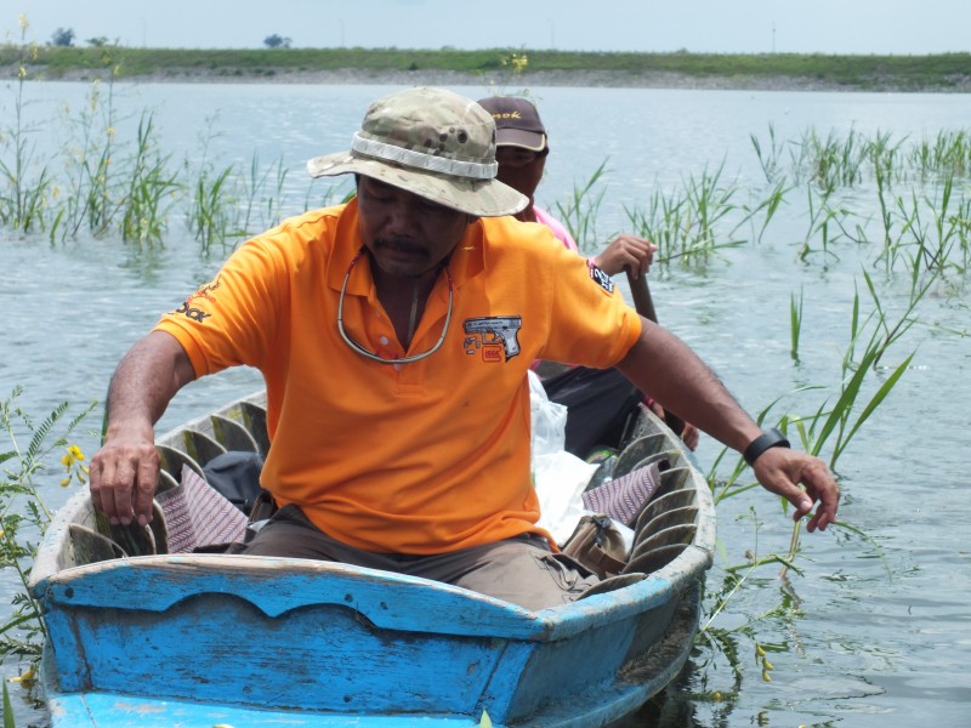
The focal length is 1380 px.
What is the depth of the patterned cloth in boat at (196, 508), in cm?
347.3
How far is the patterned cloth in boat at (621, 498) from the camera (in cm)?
405.5
